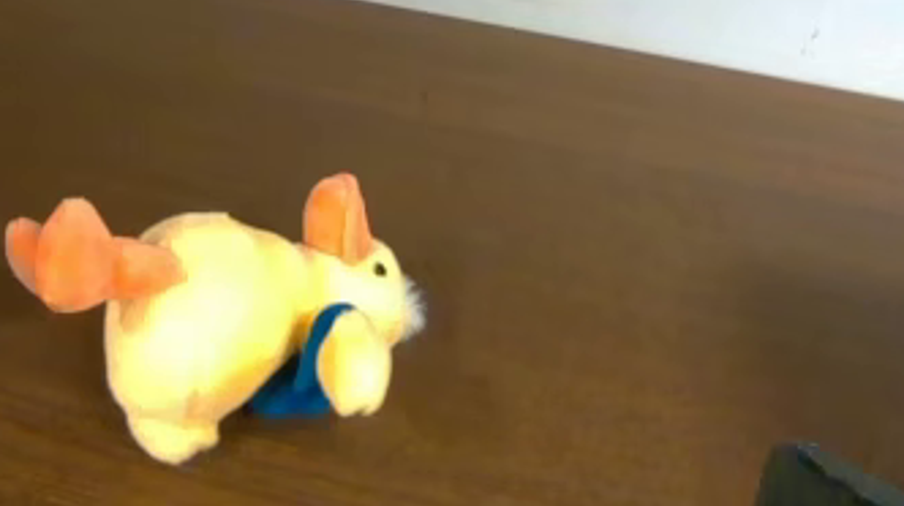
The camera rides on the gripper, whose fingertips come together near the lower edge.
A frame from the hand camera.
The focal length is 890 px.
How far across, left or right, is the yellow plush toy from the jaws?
left: 2.7 cm

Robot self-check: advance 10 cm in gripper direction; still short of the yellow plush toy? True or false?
true

